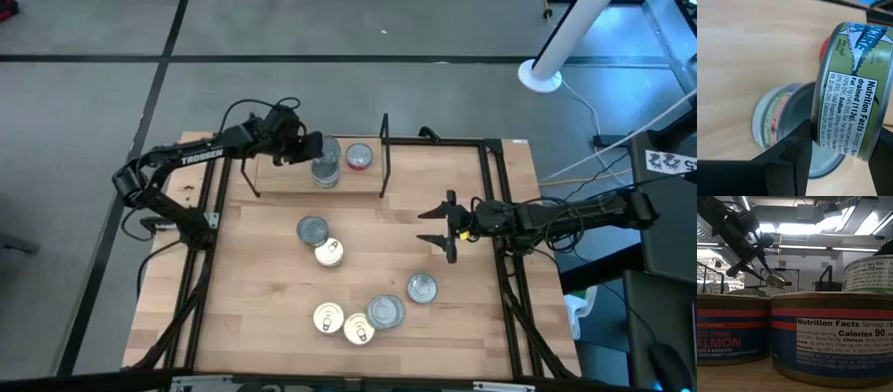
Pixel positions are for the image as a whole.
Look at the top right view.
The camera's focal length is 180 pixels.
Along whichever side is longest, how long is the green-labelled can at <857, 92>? 68 millimeters
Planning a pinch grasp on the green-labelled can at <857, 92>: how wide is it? 35 millimeters
